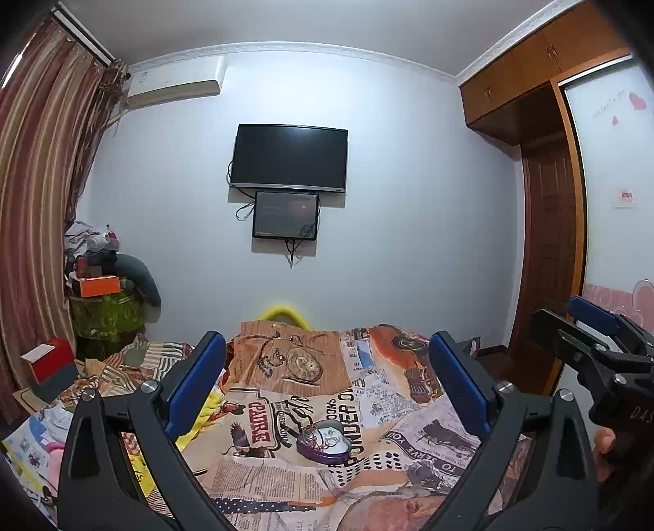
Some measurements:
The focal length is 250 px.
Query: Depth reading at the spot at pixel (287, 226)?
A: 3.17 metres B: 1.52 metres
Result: B
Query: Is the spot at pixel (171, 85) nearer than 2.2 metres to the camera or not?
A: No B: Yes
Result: B
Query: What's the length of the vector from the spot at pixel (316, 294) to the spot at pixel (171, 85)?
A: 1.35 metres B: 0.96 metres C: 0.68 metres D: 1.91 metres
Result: D
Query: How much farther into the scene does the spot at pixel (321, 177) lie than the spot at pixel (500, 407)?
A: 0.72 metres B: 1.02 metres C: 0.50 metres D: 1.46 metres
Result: D
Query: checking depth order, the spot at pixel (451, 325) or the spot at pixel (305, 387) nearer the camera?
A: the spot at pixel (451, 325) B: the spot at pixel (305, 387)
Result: B
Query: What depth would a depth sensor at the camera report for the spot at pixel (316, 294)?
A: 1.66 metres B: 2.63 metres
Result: A
